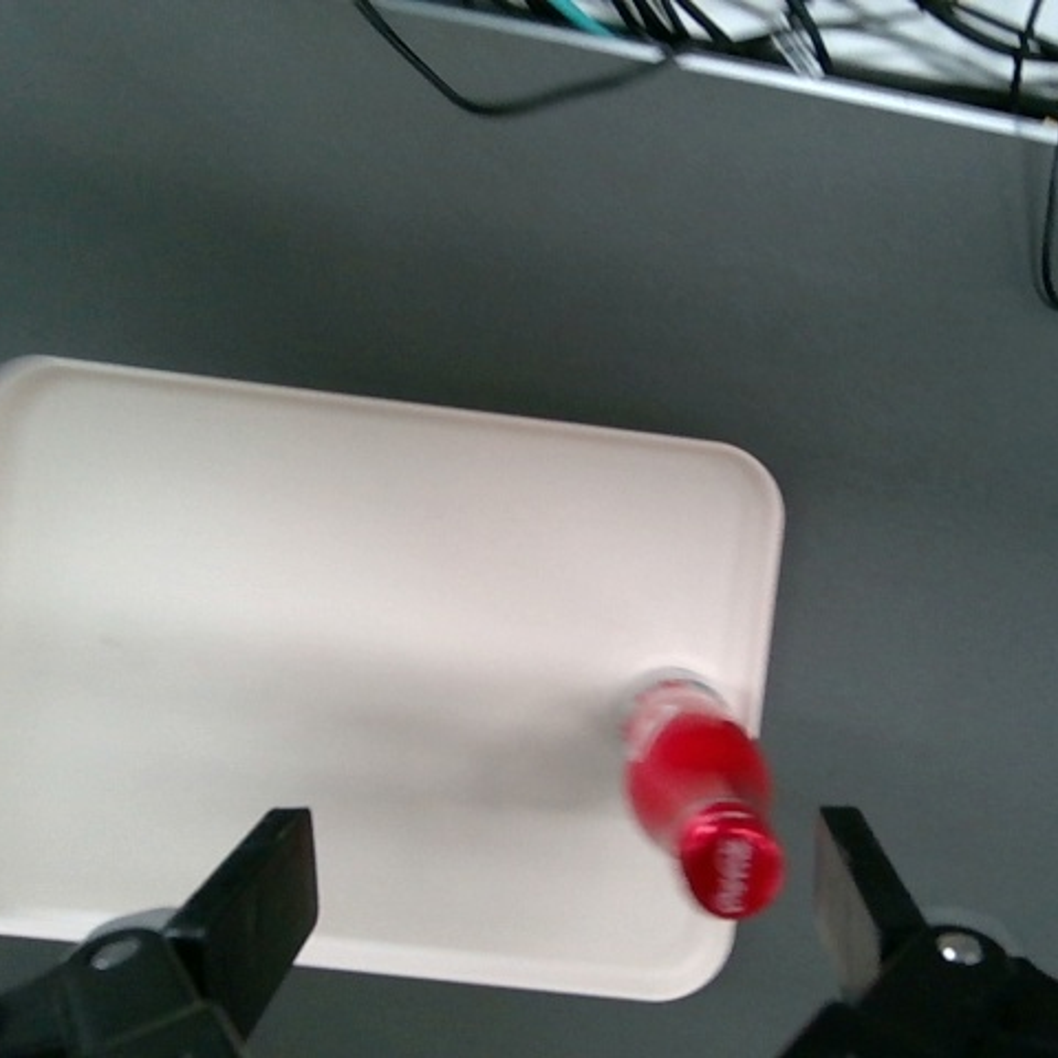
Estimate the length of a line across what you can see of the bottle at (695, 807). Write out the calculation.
Real size: about 4.5 cm
Opposite edges: (651, 839), (764, 757)
Size in pixels = sqrt((764 - 651)^2 + (839 - 757)^2) = 140 px
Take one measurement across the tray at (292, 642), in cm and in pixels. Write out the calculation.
Real size: about 25.5 cm
Opposite edges: (330, 967), (401, 403)
Size in pixels = sqrt((401 - 330)^2 + (967 - 403)^2) = 568 px
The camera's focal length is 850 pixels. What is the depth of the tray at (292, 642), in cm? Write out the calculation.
Depth = focal length * real size / size in pixels = 850 * 25.5 / 568 = 38.2 cm
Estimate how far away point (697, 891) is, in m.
0.22
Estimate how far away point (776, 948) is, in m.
0.39
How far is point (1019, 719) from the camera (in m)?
0.40
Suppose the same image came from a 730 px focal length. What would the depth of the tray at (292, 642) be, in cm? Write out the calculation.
Depth = focal length * real size / size in pixels = 730 * 25.5 / 568 = 32.8 cm
